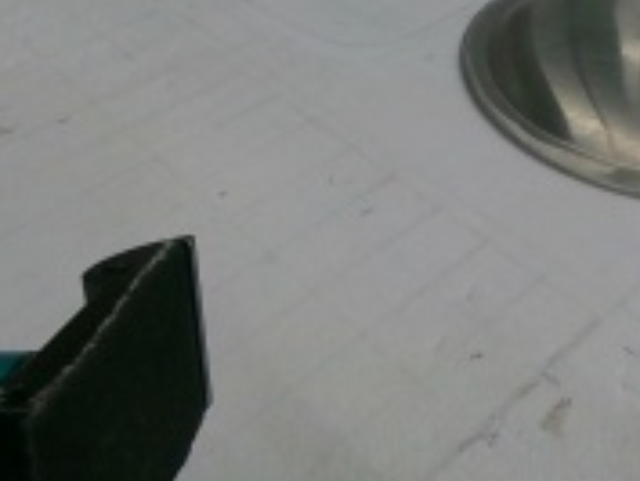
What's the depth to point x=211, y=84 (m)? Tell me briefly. Looks like 0.284 m.
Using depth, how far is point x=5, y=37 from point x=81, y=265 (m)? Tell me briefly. approx 0.132 m
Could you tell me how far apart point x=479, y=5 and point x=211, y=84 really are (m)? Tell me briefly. Around 0.114 m, point to point.
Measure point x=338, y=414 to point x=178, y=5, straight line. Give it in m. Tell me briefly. About 0.203 m, straight-line.
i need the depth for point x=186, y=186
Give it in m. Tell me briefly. Somewhere near 0.246 m.
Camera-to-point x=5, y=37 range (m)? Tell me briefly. The camera is 0.313 m from point x=5, y=37.
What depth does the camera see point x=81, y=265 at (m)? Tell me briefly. About 0.225 m from the camera.
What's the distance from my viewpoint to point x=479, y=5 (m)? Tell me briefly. About 0.313 m from the camera.
